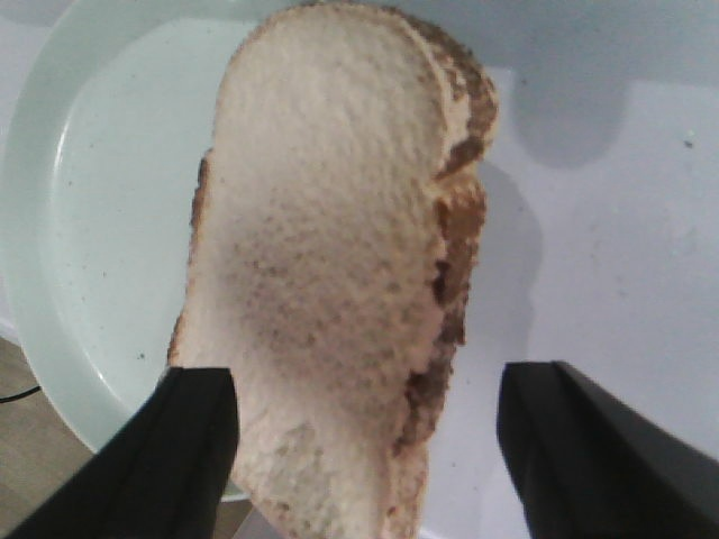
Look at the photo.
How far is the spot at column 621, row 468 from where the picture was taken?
That's 8.0 centimeters.
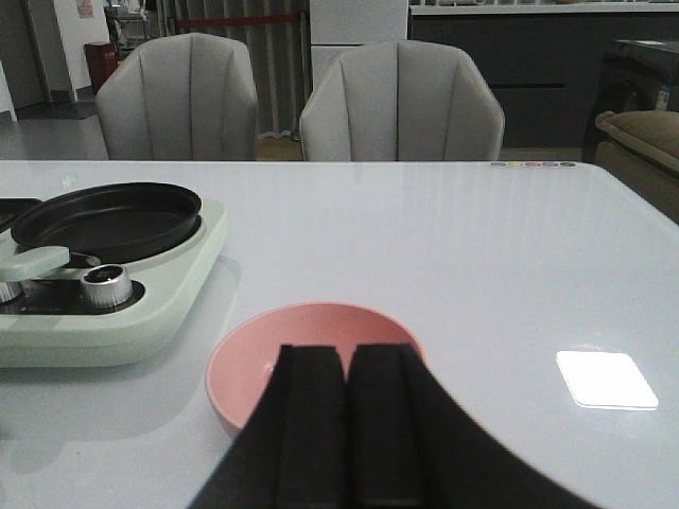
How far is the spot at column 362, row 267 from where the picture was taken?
That's 56.1 centimeters.
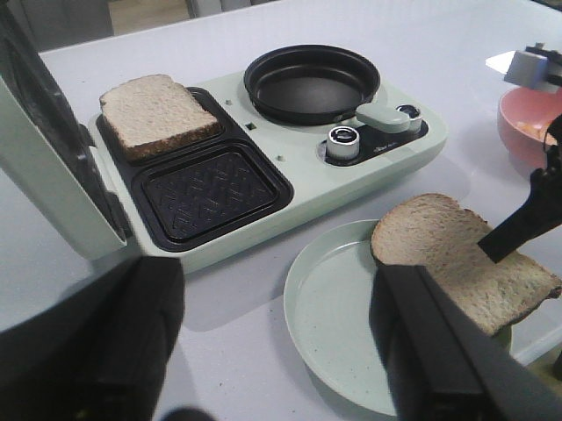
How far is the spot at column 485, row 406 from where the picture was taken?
That's 7.1 centimeters.
